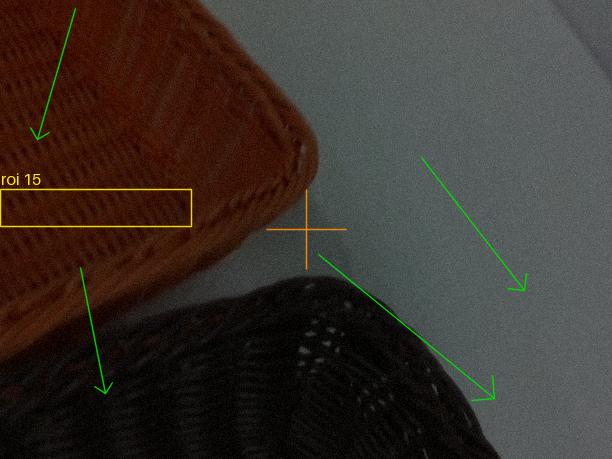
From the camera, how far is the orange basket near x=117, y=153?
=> 33.2 centimeters
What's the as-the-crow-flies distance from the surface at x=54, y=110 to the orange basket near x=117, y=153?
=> 4.3 centimeters
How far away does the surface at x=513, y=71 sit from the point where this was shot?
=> 44.7 centimeters
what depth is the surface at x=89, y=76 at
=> 35.4 centimeters
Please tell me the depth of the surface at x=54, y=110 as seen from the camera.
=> 33.8 centimeters
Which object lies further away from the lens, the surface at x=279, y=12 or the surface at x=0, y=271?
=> The surface at x=279, y=12
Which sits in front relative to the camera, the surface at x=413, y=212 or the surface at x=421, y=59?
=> The surface at x=413, y=212
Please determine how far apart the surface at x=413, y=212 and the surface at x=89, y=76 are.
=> 20.2 centimeters
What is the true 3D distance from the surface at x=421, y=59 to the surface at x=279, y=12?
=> 10.6 centimeters
